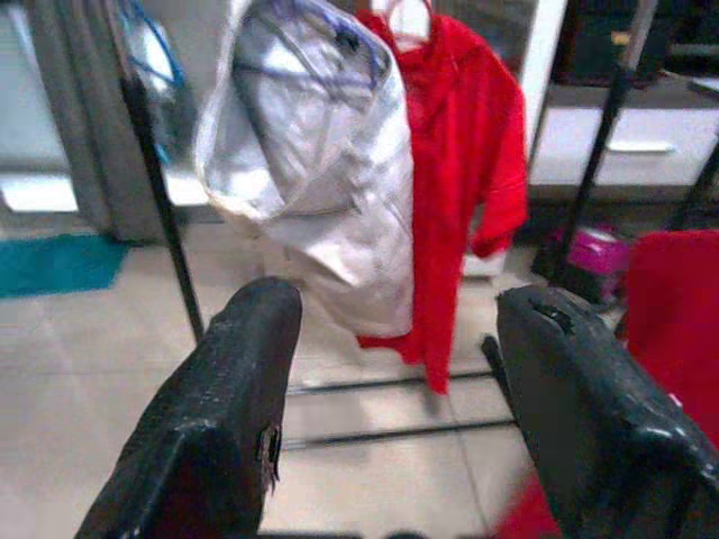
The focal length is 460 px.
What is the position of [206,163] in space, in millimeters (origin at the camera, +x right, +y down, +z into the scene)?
(-205, -143, 595)

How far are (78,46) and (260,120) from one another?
2.563 feet

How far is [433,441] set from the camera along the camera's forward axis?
3.230ft

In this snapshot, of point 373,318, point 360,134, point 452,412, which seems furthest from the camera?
point 452,412

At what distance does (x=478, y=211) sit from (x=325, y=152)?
229mm

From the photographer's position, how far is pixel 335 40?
537 mm

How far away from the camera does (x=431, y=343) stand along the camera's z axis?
0.788 metres

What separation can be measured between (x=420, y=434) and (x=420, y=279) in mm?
430

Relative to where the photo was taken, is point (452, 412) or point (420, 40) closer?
point (420, 40)

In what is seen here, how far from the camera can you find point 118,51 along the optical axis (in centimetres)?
54.6

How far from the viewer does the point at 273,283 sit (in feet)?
0.303

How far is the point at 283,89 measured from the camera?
619 mm

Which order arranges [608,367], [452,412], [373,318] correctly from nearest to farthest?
1. [608,367]
2. [373,318]
3. [452,412]

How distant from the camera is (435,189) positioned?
2.082 feet

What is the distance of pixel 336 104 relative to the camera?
583 millimetres

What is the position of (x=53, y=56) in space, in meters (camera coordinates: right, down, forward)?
(-0.773, -0.541, 1.131)

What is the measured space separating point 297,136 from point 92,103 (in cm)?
87.9

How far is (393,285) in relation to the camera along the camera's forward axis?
0.689 metres

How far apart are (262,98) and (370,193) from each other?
0.227 meters

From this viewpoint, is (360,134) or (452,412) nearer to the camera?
(360,134)

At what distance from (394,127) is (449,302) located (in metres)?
0.314

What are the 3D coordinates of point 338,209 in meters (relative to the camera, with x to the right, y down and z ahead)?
(-0.032, -0.084, 0.610)

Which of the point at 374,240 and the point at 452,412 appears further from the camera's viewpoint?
the point at 452,412
